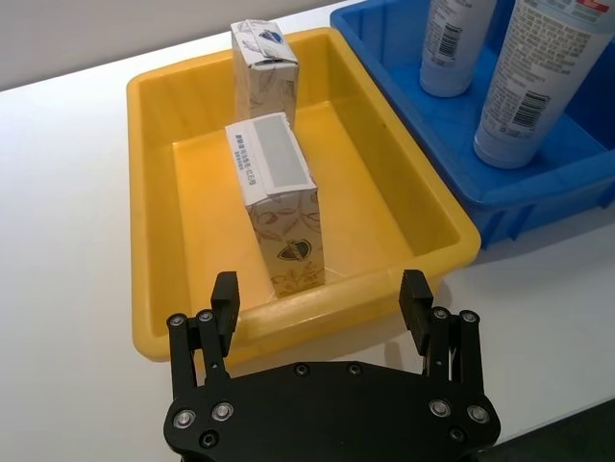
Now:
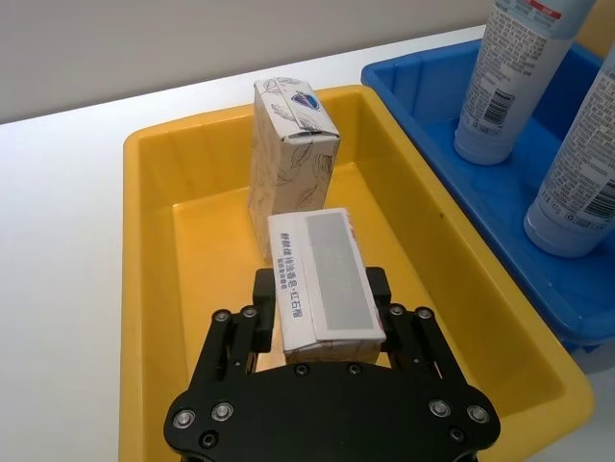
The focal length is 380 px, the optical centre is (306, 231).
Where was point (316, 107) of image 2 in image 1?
[280, 41]
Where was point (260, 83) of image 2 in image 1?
[235, 25]
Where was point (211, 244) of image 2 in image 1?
[206, 173]
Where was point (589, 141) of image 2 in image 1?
[511, 58]
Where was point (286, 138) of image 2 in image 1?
[253, 65]
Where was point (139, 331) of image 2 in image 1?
[144, 217]
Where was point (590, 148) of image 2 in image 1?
[512, 65]
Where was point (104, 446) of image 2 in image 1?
[125, 320]
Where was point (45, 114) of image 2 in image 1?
[59, 74]
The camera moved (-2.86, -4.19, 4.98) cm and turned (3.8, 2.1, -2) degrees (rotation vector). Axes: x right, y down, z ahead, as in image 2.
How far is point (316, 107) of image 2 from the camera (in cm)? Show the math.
Same point in image 1: (280, 41)
Lens distortion: small
Without the rotation = (280, 41) rotated by (-3.8, -2.1, 2) degrees = (273, 70)
Parallax in x = 273 - 316 = -43 px
Pixels from centre = 273 - 306 = -33 px
Depth = (focal length · move right - pixels from centre · move ahead) / parallax = (380 · (-2.86) - (-33) · 4.98) / (-43) = (-1086.8 - (-164.34)) / (-43) = -922.46 / (-43) = 21.5 cm
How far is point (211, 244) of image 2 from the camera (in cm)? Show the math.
Same point in image 1: (206, 173)
Lens distortion: small
Without the rotation = (206, 173) rotated by (-3.8, -2.1, 2) degrees = (194, 194)
Parallax in y = 194 - 244 = -50 px
Pixels from centre = 194 - 231 = -37 px
Depth = (focal length · move down - pixels from centre · move ahead) / parallax = (380 · (-4.19) - (-37) · 4.98) / (-50) = (-1592.2 - (-184.26)) / (-50) = -1407.94 / (-50) = 28.2 cm
